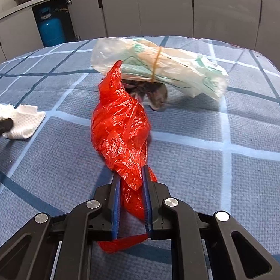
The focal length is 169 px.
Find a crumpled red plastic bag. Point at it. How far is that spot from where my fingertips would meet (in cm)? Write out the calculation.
Where the fingertips would meet: pixel (130, 176), depth ≈ 12.9 cm
Crumpled red plastic bag: pixel (120, 125), depth ≈ 12.5 cm
Forward = object depth - fingertip depth = 12.5 - 12.9 = -0.4 cm
Right of the fingertips ≈ -0.7 cm
Down from the fingertips ≈ -4.0 cm
Distance = sqrt(forward^2 + right^2 + down^2) = sqrt((-0.4)^2 + (-0.7)^2 + (-4.0)^2) = 4.1 cm
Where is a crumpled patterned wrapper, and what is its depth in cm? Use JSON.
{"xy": [155, 95], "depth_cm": 18.0}
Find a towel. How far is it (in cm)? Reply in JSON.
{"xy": [24, 125], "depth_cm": 18.6}
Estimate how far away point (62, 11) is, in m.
1.440
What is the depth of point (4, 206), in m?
0.123
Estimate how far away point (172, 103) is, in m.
0.195
